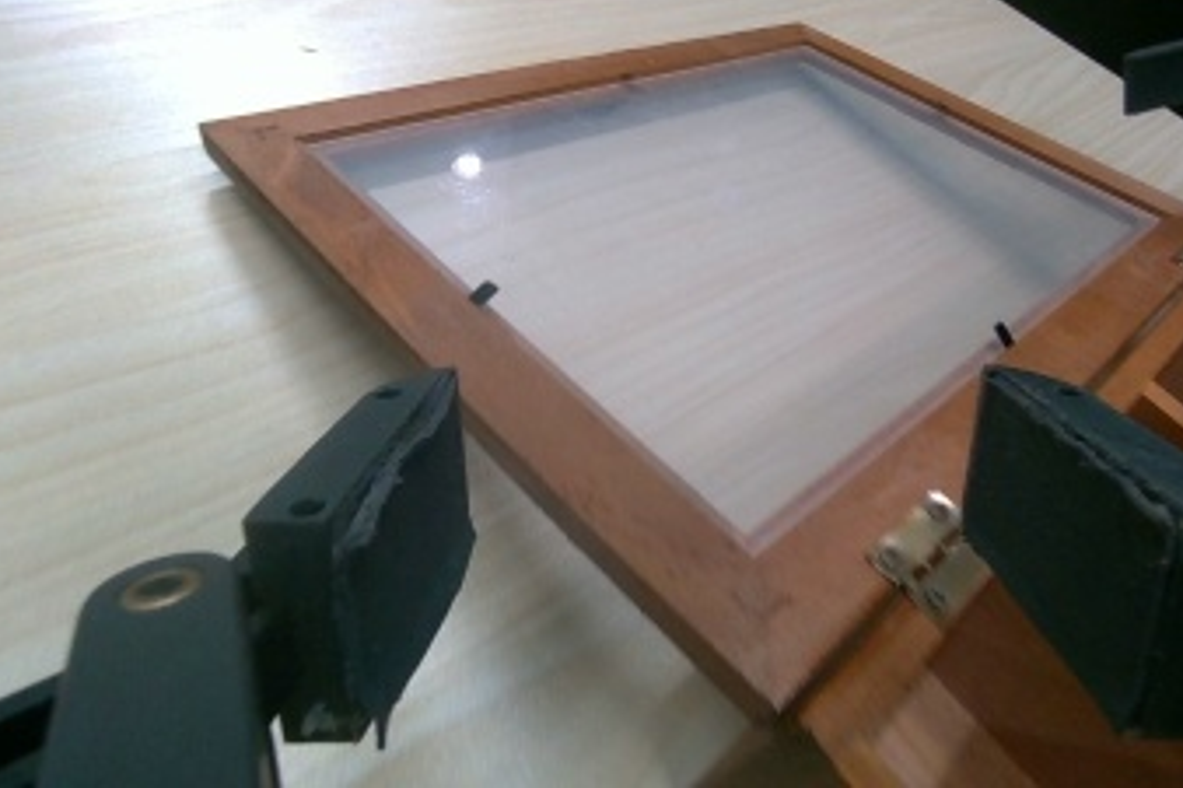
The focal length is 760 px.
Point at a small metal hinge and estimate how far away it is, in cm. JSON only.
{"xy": [925, 558], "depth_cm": 11.7}
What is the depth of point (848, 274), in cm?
24.0
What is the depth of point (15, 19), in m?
0.222
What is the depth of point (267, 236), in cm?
19.7
